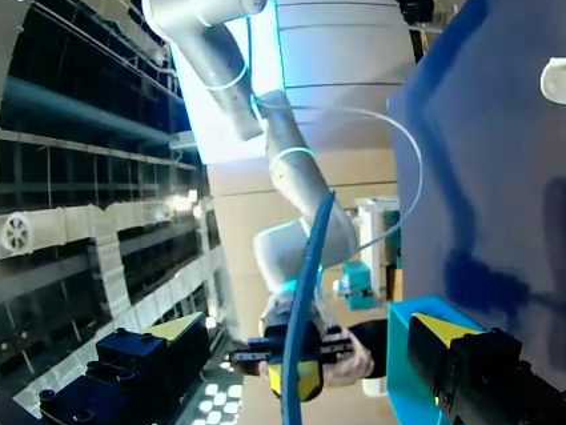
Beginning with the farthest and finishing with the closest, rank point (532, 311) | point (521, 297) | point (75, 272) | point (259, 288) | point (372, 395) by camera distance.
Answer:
point (75, 272) → point (259, 288) → point (372, 395) → point (521, 297) → point (532, 311)

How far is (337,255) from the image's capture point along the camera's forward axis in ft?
1.534

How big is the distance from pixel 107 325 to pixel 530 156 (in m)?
4.834

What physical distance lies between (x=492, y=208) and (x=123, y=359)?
21.25 inches

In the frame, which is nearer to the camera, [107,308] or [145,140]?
[107,308]

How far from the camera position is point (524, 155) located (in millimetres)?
299

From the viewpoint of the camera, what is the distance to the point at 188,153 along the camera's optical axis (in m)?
6.228

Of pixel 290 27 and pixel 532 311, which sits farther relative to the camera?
pixel 290 27

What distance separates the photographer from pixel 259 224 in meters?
2.364

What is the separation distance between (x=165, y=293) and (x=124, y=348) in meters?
5.569

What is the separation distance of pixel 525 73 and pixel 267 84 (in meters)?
1.522

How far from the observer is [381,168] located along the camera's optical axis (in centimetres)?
216.0

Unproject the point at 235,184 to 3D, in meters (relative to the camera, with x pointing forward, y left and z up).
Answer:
(2.299, 0.397, 0.229)

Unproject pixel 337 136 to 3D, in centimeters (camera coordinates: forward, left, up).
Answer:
(213.2, -42.3, 59.8)

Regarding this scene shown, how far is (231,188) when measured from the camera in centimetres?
231.1

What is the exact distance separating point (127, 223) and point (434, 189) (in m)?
5.045

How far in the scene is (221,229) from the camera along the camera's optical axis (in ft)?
7.871

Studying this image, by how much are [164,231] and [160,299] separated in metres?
1.449

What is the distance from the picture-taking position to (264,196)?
2.305 m

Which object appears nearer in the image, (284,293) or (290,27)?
(284,293)

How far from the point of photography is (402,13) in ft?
5.901

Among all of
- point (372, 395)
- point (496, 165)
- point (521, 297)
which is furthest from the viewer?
point (372, 395)

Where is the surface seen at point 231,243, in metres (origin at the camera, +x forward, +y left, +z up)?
(2.428, 0.455, -0.266)
